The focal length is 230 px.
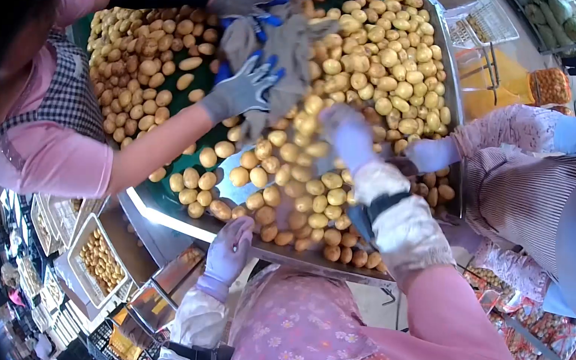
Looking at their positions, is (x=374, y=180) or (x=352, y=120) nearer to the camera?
(x=374, y=180)

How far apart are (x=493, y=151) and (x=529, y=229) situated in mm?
288

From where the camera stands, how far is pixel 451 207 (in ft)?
1.736

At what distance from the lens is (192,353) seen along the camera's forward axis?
0.271m

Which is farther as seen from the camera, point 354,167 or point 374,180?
point 354,167

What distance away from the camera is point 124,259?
970 millimetres

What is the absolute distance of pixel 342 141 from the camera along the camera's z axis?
16.23 inches

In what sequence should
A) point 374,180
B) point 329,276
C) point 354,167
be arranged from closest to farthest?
point 374,180 → point 354,167 → point 329,276

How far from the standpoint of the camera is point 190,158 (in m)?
0.530

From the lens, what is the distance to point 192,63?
19.30 inches

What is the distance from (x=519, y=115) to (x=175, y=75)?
2.727ft

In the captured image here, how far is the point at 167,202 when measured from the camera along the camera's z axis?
0.535 m

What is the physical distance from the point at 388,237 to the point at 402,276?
6.6cm

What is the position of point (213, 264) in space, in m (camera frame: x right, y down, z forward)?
(-0.138, 0.145, 0.377)

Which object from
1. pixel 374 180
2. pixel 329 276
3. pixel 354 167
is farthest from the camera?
pixel 329 276

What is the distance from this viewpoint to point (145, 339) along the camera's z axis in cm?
67.2

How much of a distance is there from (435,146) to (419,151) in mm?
38

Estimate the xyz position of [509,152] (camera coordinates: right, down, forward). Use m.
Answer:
(0.613, -0.102, 0.417)

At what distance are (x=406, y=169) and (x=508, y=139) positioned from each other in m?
0.258

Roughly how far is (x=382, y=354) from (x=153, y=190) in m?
0.596

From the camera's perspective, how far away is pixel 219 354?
11.90 inches

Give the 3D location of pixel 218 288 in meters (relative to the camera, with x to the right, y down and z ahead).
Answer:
(-0.126, 0.181, 0.351)
